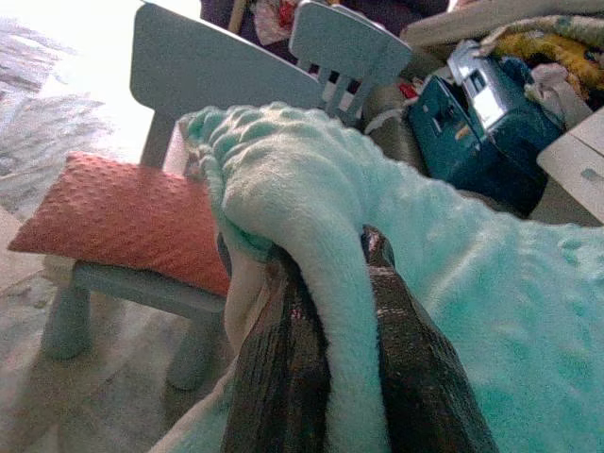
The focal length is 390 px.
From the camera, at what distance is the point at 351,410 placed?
0.056 metres

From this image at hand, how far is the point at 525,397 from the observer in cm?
9.0

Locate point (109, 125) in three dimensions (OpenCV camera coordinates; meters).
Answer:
(-0.742, -0.375, 1.429)

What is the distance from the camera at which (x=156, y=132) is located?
794 millimetres

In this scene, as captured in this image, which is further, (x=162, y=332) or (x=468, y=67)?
(x=468, y=67)

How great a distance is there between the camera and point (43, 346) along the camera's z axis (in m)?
0.806

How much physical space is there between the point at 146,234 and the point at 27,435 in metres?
0.452

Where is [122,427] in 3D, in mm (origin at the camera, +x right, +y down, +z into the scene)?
(-384, 417, 790)

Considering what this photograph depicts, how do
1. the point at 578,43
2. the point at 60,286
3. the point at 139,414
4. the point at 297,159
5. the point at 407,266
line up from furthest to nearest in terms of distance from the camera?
the point at 578,43 > the point at 139,414 > the point at 60,286 > the point at 407,266 > the point at 297,159

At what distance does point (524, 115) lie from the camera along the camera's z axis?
2.944ft

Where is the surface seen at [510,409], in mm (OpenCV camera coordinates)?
(46, 42, 87)

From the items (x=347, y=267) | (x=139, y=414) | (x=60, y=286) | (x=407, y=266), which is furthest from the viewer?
(x=139, y=414)

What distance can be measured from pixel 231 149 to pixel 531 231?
127 mm

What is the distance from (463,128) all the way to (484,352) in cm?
106.7

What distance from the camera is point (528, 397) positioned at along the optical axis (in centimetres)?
9.0

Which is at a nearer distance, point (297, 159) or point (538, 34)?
point (297, 159)

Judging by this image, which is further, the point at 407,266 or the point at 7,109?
the point at 7,109

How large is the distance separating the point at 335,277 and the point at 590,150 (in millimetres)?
936

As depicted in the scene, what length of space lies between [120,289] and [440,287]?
2.184 ft

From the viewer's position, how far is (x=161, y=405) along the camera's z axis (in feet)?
2.778

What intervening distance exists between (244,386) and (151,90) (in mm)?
801

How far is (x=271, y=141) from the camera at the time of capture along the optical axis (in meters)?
0.105

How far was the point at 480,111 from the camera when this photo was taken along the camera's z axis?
101.3 centimetres
